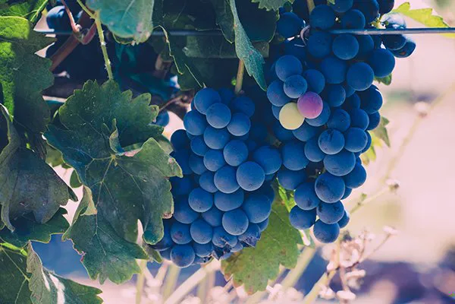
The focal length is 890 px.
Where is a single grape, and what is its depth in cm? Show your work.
Position in the image: (250, 175)
Edge pixels: (243, 163), (258, 188)
Size in pixels = √((258 − 243)² + (188 − 163)²) = 29 px
Physical size ≈ 1.6 cm
Depth = focal length × physical size ÷ size in pixels = 890 × 1.6 ÷ 29 = 49.1 cm
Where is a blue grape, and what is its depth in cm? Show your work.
Position in the image: (229, 200)
Edge pixels: (214, 202), (243, 197)
Size in pixels = √((243 − 214)² + (202 − 197)²) = 29 px
Physical size ≈ 1.7 cm
Depth = focal length × physical size ÷ size in pixels = 890 × 1.7 ÷ 29 = 52.2 cm
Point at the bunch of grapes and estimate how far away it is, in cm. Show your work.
Position in the image: (218, 179)
Edge pixels: (203, 261), (232, 91)
Size in pixels = √((232 − 203)² + (261 − 91)²) = 172 px
Physical size ≈ 10.0 cm
Depth = focal length × physical size ÷ size in pixels = 890 × 10.0 ÷ 172 = 51.7 cm
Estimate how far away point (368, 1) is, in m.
0.51
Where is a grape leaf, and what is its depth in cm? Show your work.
Position in the image: (114, 175)
Edge pixels: (107, 82), (123, 280)
Size in pixels = √((123 − 107)² + (280 − 82)²) = 199 px
Physical size ≈ 11.5 cm
Depth = focal length × physical size ÷ size in pixels = 890 × 11.5 ÷ 199 = 51.4 cm
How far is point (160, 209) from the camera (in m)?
0.51
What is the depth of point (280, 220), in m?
0.59
